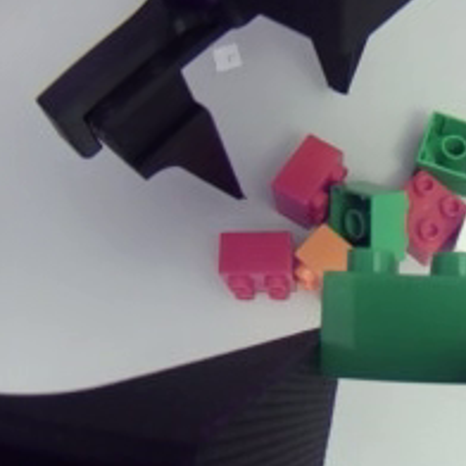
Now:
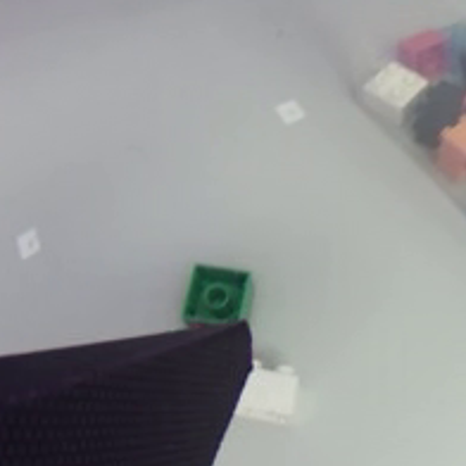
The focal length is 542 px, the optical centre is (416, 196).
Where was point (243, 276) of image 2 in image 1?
out of view
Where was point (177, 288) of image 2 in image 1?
[408, 128]
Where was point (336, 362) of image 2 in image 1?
out of view
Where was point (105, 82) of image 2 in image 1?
out of view
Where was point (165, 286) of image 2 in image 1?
[385, 129]
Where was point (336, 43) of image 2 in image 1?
out of view
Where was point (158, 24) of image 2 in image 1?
out of view
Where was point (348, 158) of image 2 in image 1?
out of view
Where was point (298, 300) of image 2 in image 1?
out of view
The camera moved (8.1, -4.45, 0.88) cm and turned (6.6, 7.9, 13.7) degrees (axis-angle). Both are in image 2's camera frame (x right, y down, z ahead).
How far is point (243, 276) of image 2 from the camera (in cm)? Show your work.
In image 1: out of view, so can't triangulate
Estimated depth ≈ 27.1 cm
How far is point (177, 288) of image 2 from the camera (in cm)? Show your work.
In image 1: (408, 128)
Lens distortion: too large to triangulate
Estimated depth ≈ 28.1 cm
